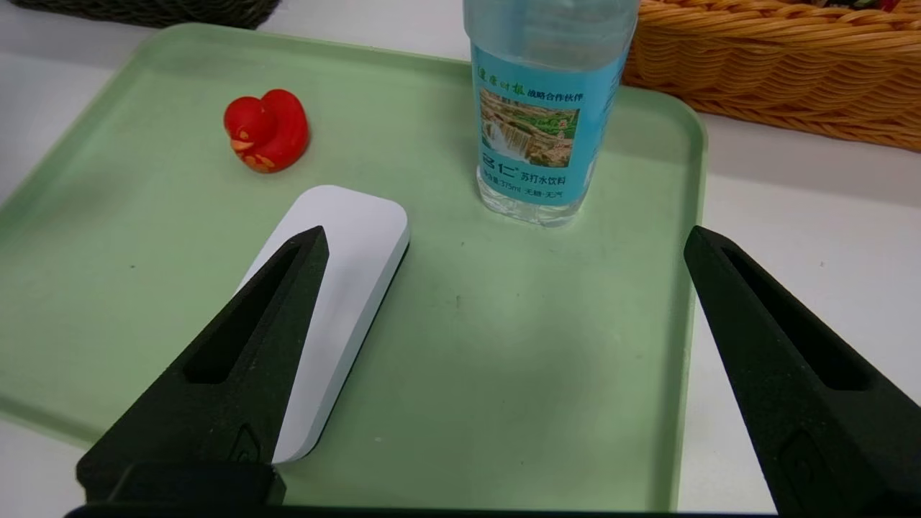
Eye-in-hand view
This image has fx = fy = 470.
[request] What's the minimum gripper opening that fits around the red rubber duck at pixel column 267, row 126, in inches? Digits only.
[reply] 2
[request] Which object lies further away from the lens, the green tray at pixel column 509, row 405 or the red rubber duck at pixel column 267, row 126?
[reply] red rubber duck
